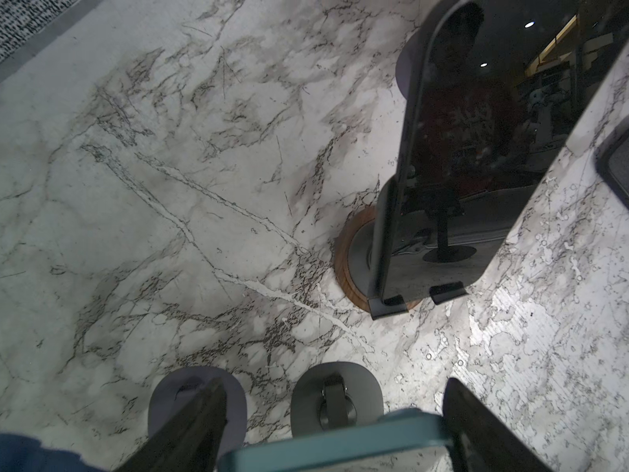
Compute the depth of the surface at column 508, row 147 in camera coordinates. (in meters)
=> 0.097 meters.
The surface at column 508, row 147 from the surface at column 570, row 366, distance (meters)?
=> 0.257 meters.
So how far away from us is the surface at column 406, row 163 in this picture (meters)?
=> 0.096 meters.
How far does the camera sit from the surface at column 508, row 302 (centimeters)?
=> 23.3 centimeters.
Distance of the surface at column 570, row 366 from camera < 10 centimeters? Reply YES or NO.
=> NO.
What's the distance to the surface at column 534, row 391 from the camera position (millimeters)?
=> 229 millimeters.
